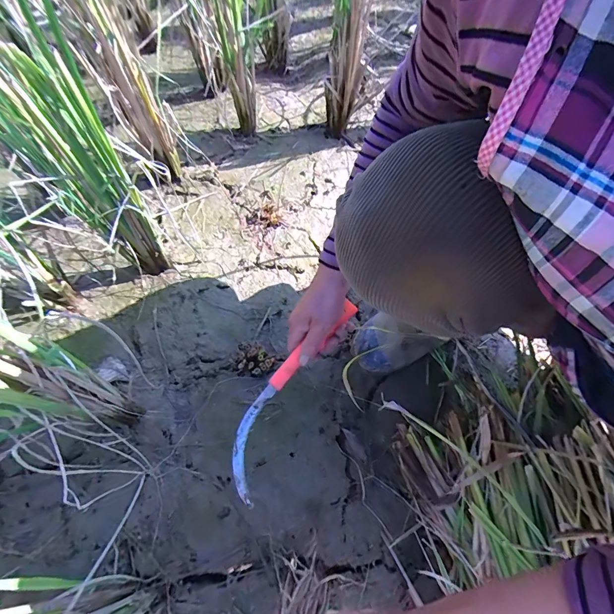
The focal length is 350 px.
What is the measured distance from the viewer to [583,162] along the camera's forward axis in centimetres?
13.9

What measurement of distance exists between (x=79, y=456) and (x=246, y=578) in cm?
31.7

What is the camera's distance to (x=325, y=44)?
1074 mm

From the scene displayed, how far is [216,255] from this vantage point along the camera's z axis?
71.3cm

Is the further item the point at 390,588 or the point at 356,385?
the point at 356,385

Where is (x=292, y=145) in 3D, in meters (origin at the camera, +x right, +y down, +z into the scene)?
(-0.035, -0.399, 0.867)

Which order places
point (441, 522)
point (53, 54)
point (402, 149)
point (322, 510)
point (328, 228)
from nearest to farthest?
1. point (402, 149)
2. point (53, 54)
3. point (441, 522)
4. point (322, 510)
5. point (328, 228)

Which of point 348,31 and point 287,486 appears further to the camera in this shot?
point 348,31

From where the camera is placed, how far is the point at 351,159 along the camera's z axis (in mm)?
837

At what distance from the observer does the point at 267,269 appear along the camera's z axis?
2.280ft

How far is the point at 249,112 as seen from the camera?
0.823 m

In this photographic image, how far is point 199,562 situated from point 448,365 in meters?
0.466

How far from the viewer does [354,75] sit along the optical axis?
730mm

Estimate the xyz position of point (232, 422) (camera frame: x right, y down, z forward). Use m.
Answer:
(-0.118, 0.184, 0.559)

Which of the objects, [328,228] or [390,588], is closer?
[390,588]

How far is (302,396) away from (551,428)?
0.337 m

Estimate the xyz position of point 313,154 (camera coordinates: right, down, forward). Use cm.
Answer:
(1.5, -36.6, 84.9)

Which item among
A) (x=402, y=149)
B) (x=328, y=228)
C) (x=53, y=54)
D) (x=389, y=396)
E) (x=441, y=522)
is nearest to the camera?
(x=402, y=149)

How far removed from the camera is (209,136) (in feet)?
2.887

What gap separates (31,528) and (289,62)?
123.0 cm

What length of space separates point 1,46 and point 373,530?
71.8 centimetres

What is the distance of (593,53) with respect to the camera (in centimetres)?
13.2

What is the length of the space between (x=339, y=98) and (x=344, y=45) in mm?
98
